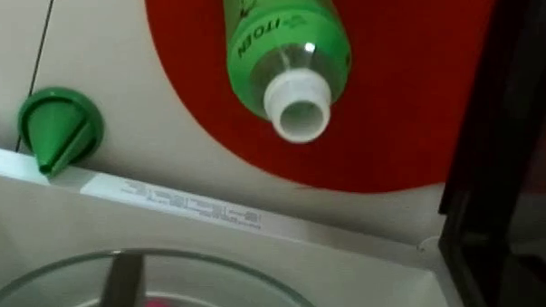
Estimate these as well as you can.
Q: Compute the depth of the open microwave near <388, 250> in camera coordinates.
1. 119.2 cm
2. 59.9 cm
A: 2. 59.9 cm
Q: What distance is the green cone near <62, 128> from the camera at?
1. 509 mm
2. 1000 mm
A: 1. 509 mm
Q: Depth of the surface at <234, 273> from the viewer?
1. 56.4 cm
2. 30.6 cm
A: 1. 56.4 cm
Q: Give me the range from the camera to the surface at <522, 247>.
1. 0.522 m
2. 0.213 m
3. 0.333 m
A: 1. 0.522 m
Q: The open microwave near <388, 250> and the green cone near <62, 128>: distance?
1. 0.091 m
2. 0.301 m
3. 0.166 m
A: 2. 0.301 m
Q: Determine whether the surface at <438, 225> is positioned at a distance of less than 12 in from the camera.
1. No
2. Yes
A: 1. No
